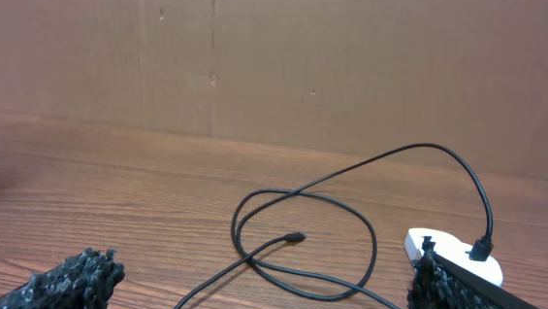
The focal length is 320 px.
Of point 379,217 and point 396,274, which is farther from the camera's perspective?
point 379,217

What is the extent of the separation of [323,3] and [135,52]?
1.192 feet

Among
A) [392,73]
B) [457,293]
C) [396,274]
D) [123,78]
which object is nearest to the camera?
[457,293]

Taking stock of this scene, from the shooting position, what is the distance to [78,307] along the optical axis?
0.257ft

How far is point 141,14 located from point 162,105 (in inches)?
6.80

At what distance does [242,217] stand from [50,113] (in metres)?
0.541

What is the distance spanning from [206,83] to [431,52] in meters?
0.409

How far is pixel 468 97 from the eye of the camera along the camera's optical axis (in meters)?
0.568

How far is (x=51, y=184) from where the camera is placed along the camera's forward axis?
0.443 meters

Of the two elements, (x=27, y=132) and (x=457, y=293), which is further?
(x=27, y=132)

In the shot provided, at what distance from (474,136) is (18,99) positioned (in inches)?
36.88

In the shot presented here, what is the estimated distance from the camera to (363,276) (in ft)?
1.124

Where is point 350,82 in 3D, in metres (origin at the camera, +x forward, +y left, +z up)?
(0.578, -0.140, 0.132)

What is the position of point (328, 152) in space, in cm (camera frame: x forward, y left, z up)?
(63.2, -10.8, 0.5)

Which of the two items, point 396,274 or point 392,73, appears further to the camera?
point 392,73

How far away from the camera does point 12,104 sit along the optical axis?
0.670 m

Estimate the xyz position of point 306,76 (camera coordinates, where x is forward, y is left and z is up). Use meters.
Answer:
(0.582, -0.061, 0.144)

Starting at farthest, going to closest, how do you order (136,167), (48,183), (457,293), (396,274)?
(136,167) > (48,183) > (396,274) > (457,293)

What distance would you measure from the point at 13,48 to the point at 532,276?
36.80 inches

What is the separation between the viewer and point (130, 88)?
628 millimetres

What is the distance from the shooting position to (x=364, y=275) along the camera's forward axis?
34.4cm

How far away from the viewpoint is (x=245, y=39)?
0.568m

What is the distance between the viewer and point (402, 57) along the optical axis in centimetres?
55.2
